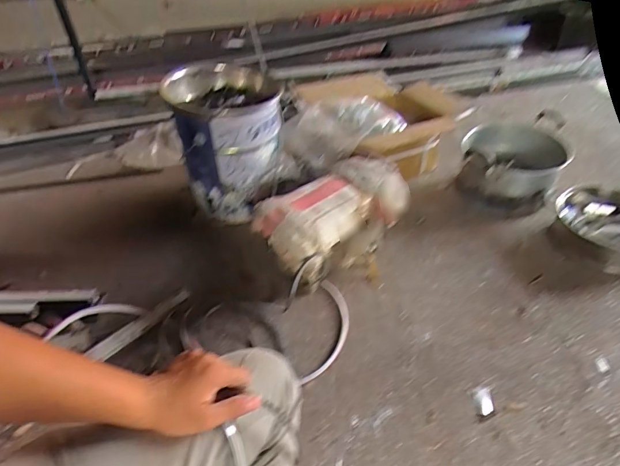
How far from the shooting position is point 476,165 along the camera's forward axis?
1178 millimetres

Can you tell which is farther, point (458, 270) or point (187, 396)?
point (458, 270)

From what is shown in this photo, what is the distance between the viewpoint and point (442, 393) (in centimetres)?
85.0

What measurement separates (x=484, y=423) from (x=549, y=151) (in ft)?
2.964

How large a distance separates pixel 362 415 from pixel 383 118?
0.836m

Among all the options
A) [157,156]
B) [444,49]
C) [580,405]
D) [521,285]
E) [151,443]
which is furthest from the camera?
[444,49]

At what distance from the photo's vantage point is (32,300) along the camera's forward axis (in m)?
0.959

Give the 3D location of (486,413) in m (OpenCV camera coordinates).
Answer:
(0.336, 0.345, 0.818)

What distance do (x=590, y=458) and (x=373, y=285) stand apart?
0.534 m

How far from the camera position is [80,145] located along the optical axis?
1.727m

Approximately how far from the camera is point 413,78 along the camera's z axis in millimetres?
2149

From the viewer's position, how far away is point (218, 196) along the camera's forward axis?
1.222 metres

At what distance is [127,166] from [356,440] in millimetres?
1282

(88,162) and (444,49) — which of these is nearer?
(88,162)

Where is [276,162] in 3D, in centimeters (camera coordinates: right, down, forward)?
(-9.6, -19.9, 121.9)

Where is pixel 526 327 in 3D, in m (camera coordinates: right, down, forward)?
(0.488, 0.213, 0.964)

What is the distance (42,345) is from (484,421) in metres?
0.748

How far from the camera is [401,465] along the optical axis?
0.750 meters

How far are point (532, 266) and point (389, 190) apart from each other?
0.422m

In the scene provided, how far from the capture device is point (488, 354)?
91.1 centimetres

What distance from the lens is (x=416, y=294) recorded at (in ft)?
3.451

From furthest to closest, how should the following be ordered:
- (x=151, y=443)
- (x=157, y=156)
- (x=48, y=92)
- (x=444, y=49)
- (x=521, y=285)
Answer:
(x=444, y=49) → (x=48, y=92) → (x=157, y=156) → (x=521, y=285) → (x=151, y=443)

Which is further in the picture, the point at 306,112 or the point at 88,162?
the point at 88,162
